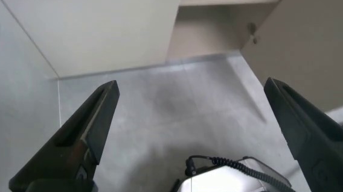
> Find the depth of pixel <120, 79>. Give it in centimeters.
Approx. 88.4 centimeters.
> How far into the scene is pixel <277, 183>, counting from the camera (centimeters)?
Approx. 57.1 centimeters.
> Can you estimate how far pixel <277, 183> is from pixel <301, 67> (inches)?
Approx. 15.6 inches.
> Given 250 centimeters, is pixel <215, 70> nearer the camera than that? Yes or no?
Yes.
